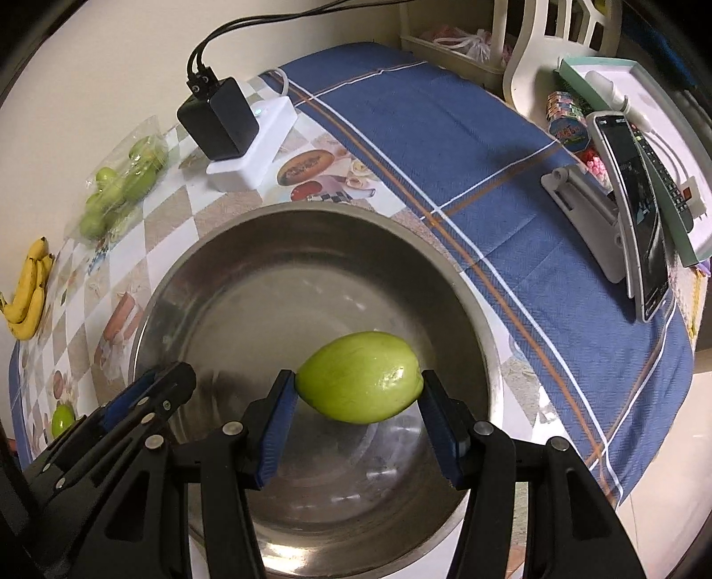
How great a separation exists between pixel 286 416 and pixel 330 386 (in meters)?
0.021

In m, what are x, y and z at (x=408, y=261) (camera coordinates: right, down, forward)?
(0.029, -0.024, 0.144)

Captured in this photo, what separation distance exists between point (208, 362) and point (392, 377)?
0.138m

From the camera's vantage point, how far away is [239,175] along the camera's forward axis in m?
0.192

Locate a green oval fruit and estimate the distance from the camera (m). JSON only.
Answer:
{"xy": [359, 377], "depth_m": 0.094}

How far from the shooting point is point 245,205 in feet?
0.679

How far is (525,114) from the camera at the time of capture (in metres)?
0.216

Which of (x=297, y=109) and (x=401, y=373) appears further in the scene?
(x=297, y=109)

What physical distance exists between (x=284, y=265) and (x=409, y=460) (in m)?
0.143

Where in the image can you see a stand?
(591, 222)

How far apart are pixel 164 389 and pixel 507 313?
7.90 inches

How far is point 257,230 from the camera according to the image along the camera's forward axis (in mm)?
163

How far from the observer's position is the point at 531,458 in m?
0.060

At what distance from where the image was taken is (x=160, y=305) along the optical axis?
0.524 feet

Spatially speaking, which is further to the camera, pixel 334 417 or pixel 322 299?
pixel 322 299

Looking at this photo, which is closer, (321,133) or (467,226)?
(467,226)

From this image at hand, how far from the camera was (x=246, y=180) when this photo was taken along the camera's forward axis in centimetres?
20.0

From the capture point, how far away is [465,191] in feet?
0.594

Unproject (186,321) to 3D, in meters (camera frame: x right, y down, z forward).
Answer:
(-0.124, 0.011, 0.174)
